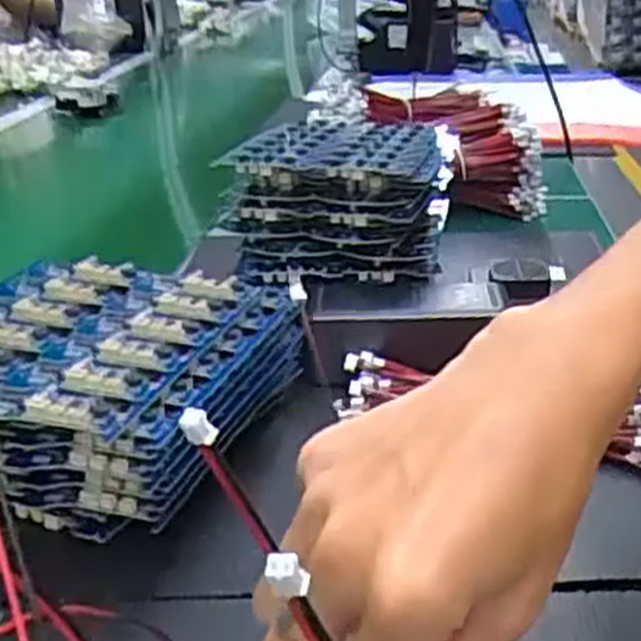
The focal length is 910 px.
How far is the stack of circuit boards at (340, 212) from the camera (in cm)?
66.9
